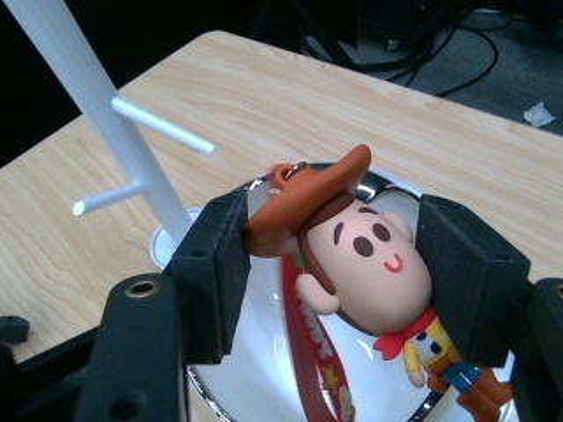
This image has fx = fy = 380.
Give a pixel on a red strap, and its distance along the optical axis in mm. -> (319, 361), 129mm
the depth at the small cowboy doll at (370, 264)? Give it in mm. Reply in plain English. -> It's 83mm away.
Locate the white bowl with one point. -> (236, 387)
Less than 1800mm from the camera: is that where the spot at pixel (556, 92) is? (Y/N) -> Y.
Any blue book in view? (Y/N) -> N.
